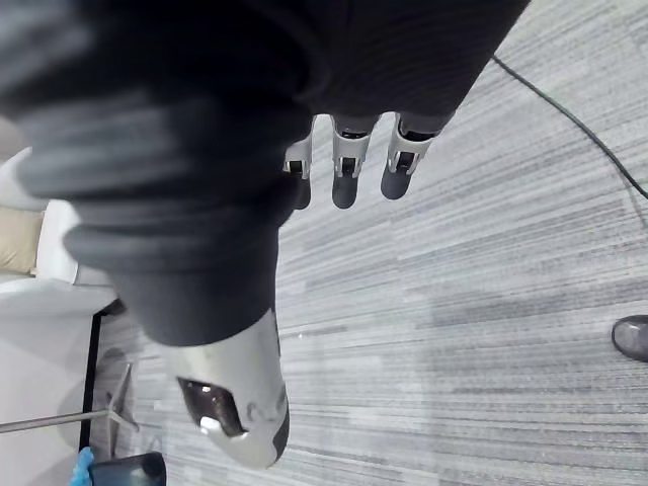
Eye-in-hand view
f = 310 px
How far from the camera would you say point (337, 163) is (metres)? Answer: Around 0.155 m.
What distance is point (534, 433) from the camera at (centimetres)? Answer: Around 47.9 cm.
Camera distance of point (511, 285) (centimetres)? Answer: Around 52.9 cm.
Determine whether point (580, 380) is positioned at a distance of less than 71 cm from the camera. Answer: Yes.
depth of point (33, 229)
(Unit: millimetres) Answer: Around 1570 mm.
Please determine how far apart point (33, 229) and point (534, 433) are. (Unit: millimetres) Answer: Around 2152 mm.
